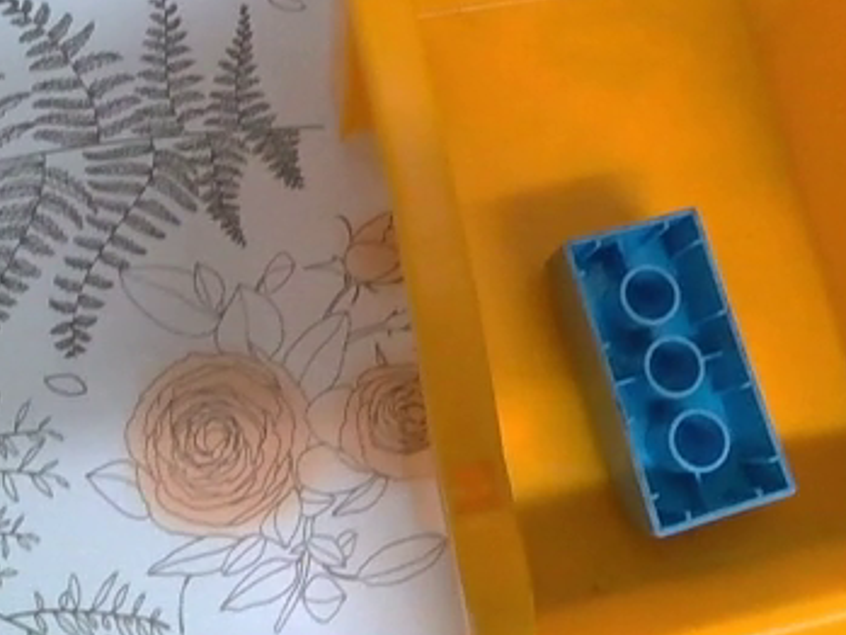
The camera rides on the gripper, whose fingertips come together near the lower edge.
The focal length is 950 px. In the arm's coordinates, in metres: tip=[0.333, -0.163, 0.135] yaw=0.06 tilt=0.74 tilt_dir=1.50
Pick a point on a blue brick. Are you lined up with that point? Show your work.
Blue brick: at (675, 372)
Where the gripper would land if lowered straight down: (376, 572)
Gap right in the image: about 0.064 m
Gap up in the image: about 0.041 m
Image right, in the arm's axes = (cos(yaw), sin(yaw)) = (cos(0.06), sin(0.06)) = (0.998, 0.060)
Image up, in the arm's axes = (-sin(yaw), cos(yaw)) = (-0.060, 0.998)
Move = gap right * image right + gap up * image up = 0.064 * (0.998, 0.060) + 0.041 * (-0.060, 0.998) = (0.061, 0.045) m
Goal = tip + move = (0.333, -0.163) + (0.061, 0.045) = (0.394, -0.118) m
Length of the move = sqrt(0.061^2 + 0.045^2) = 0.076 m
Lined up (within 0.02 m)? 0.076 >= 0.02, so no
